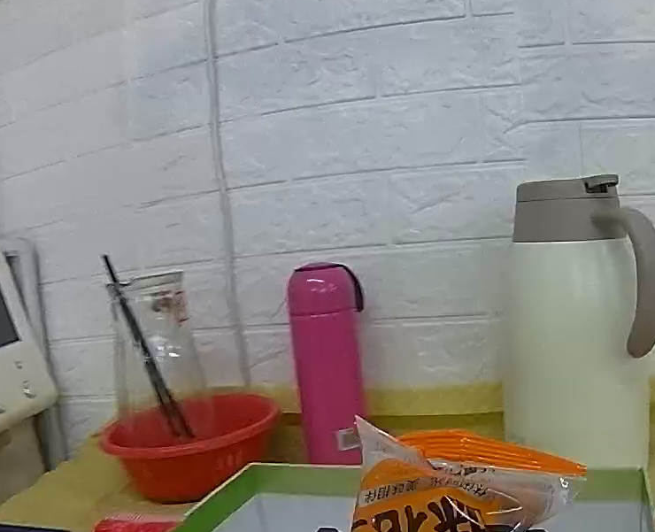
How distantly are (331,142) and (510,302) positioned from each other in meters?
0.256

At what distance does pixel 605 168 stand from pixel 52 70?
0.680m

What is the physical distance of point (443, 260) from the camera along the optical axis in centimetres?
65.2

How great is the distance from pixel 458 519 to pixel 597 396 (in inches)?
16.49

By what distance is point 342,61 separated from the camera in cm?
66.9

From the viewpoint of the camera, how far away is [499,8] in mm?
611

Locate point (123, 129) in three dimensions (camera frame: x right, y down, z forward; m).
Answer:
(-0.248, -0.169, 0.764)

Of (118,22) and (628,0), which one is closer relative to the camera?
(628,0)

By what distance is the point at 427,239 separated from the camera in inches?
25.82

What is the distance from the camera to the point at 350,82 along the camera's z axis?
2.189ft

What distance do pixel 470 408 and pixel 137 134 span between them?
49.2 centimetres

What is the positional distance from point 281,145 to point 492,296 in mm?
271

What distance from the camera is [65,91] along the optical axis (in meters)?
0.790

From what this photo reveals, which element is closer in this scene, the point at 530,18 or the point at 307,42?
the point at 530,18

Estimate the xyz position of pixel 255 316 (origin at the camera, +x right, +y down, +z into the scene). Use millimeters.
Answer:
(-80, 54, 726)

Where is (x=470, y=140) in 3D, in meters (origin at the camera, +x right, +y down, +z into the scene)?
(0.136, -0.126, 0.633)

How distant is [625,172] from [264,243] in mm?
379

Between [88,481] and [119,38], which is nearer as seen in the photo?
[88,481]

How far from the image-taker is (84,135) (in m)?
0.784

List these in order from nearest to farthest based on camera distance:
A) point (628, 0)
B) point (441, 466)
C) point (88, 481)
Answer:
1. point (441, 466)
2. point (628, 0)
3. point (88, 481)

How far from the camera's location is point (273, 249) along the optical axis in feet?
2.336

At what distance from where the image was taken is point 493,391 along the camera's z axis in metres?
0.638

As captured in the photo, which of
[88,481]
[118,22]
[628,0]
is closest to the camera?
[628,0]
